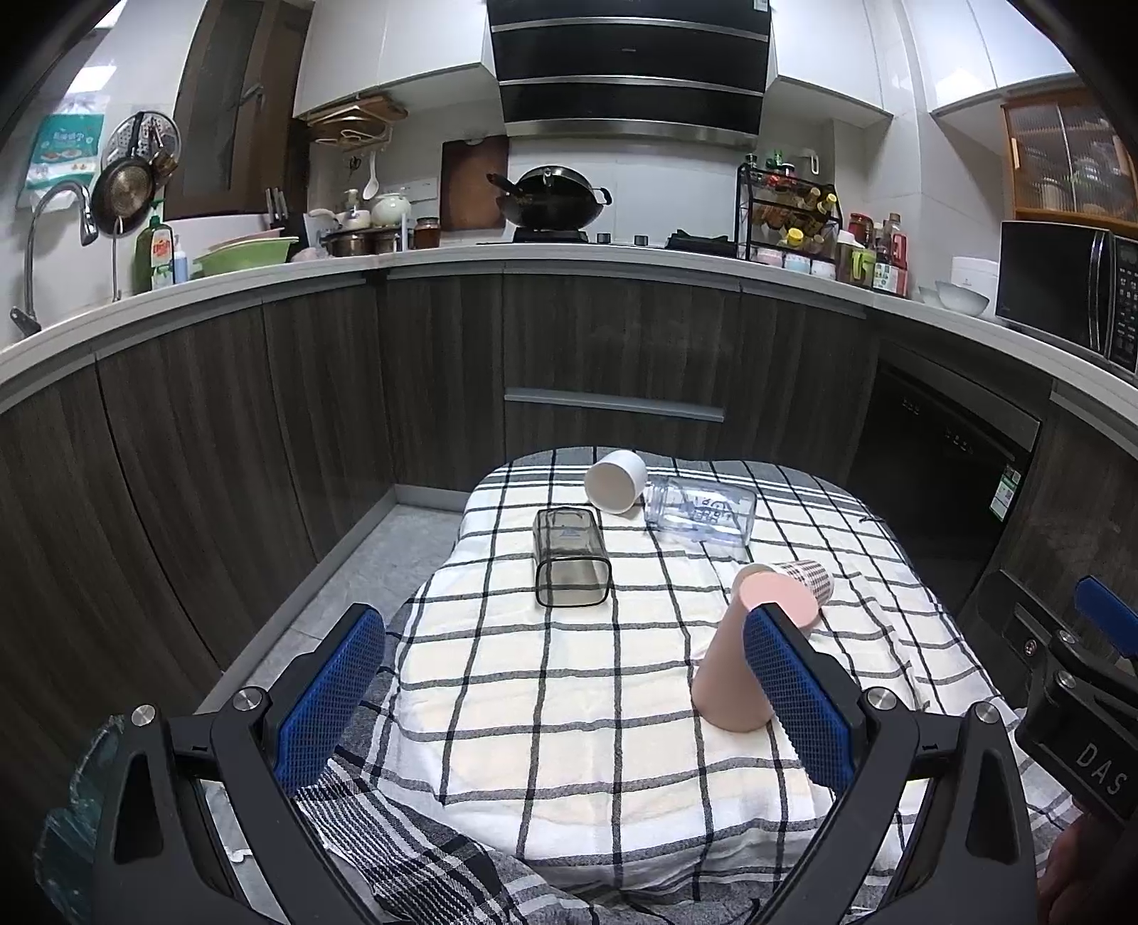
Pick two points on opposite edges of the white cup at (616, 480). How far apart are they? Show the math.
Real span ≈ 6.9 cm
Opposite edges: (599, 459), (635, 504)
Span in pixels = √((635 - 599)² + (504 - 459)²) = 58 px
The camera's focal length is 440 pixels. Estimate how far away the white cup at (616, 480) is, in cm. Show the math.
Distance = focal length × real span / span in pixels = 440 × 6.9 / 58 = 52.3 cm
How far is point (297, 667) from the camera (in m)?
0.073
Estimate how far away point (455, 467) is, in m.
1.323
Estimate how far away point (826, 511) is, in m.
0.560
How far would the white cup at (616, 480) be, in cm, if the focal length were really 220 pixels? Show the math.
Distance = focal length × real span / span in pixels = 220 × 6.9 / 58 = 26.2 cm
